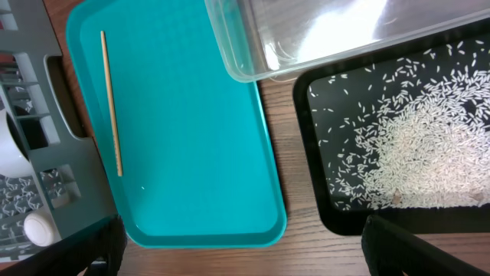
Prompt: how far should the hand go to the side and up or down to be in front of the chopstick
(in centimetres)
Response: 22.6 to the left, 5.7 up

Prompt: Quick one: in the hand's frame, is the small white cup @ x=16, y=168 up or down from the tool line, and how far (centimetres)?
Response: 12.2 down

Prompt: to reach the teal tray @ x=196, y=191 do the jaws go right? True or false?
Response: False.

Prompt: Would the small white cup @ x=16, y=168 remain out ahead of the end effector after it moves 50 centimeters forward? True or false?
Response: False.

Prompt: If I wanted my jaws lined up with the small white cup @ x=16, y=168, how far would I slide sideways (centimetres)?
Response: 33.7 to the left

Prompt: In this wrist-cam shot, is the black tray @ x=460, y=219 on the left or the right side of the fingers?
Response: right

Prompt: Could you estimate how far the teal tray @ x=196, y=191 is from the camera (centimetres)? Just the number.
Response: 38.5

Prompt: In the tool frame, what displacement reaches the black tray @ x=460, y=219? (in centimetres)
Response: 22.4 to the right, 11.2 down, 12.6 forward

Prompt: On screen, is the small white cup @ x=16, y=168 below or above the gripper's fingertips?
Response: Above.

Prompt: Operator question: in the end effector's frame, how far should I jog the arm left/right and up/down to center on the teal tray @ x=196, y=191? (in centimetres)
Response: 7.4 to the left, 16.5 down

